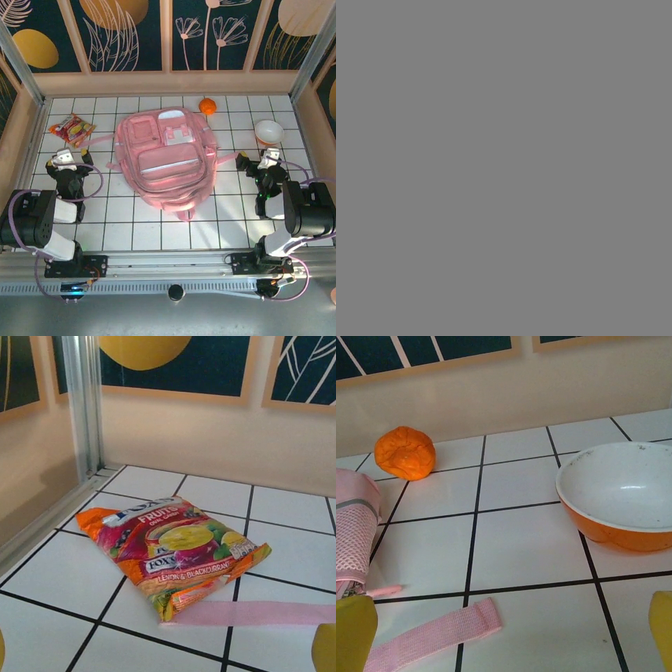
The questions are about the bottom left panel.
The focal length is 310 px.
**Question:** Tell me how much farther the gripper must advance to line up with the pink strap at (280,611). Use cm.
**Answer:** Roughly 13.1 cm ahead of the tips.

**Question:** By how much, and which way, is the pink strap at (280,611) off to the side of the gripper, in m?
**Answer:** Should be 0.104 m right.

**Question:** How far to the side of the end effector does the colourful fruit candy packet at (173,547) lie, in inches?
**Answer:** Best guess: 0.6 in right.

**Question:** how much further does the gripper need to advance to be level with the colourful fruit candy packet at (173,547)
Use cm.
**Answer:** Approximately 16.7 cm.

